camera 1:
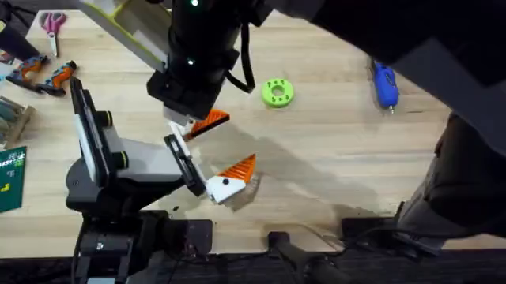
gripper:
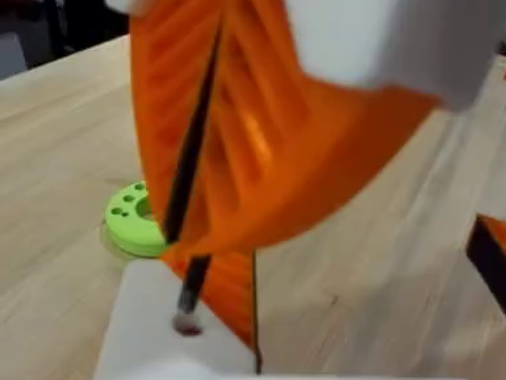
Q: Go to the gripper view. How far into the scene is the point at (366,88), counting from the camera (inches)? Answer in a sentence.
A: The range from the camera to the point at (366,88) is 3.2 in.
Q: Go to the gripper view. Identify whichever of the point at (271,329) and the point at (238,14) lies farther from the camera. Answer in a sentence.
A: Comparing the point at (238,14) and the point at (271,329), the more distant object is the point at (271,329).
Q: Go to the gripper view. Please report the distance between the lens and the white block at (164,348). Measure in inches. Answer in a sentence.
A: The camera sees the white block at (164,348) at a depth of 4.5 in.
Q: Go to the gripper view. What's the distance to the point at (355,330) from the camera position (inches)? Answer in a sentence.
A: The point at (355,330) appears at a camera distance of 13.9 in.
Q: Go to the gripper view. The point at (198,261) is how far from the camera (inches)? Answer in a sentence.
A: The point at (198,261) sits 5.5 in from the camera.
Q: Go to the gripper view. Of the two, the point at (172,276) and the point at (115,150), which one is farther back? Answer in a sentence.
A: Measured from the camera, the farther of the point at (172,276) and the point at (115,150) is the point at (115,150).
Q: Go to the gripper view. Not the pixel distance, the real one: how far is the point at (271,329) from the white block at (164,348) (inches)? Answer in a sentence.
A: The segment joining the point at (271,329) and the white block at (164,348) has a length of 9.6 in.
